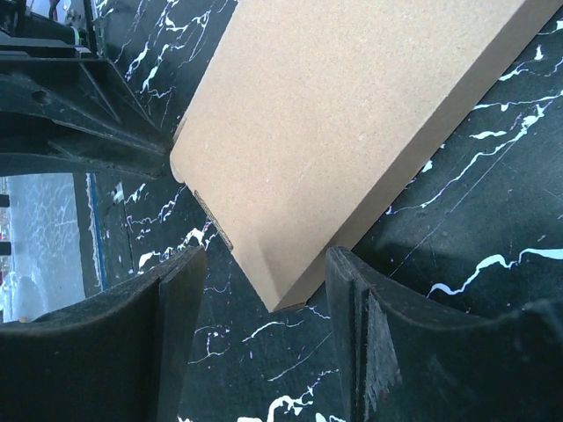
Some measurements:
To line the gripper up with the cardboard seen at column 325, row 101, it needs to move 28 mm right.
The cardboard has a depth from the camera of 150 mm.
